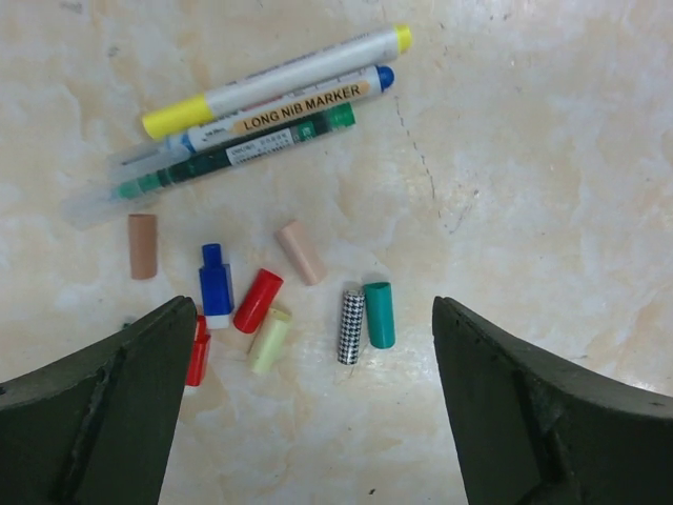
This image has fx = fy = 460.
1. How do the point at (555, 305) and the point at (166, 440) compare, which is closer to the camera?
the point at (166, 440)
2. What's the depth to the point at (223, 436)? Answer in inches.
approx. 9.3 in
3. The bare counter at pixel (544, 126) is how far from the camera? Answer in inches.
approx. 8.2 in
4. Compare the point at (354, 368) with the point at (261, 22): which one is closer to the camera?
the point at (261, 22)
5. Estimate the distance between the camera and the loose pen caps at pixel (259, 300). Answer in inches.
approx. 8.4 in
